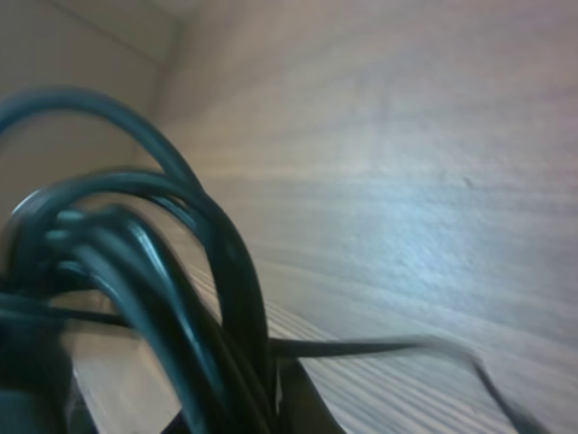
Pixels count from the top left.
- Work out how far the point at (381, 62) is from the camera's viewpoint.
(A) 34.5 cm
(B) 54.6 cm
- A
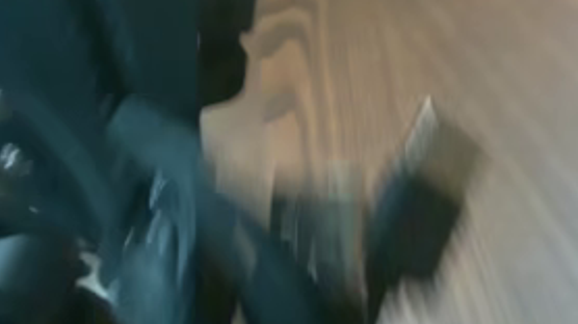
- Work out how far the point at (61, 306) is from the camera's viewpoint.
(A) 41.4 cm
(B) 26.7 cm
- A
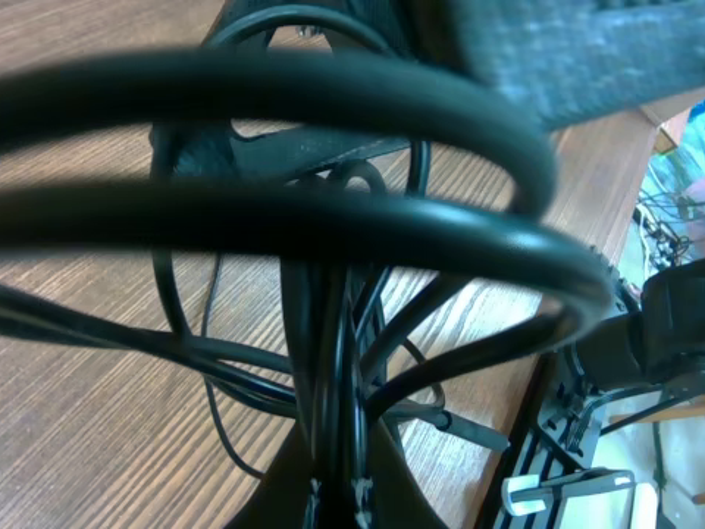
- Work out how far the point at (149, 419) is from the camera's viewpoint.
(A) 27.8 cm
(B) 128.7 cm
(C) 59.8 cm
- A
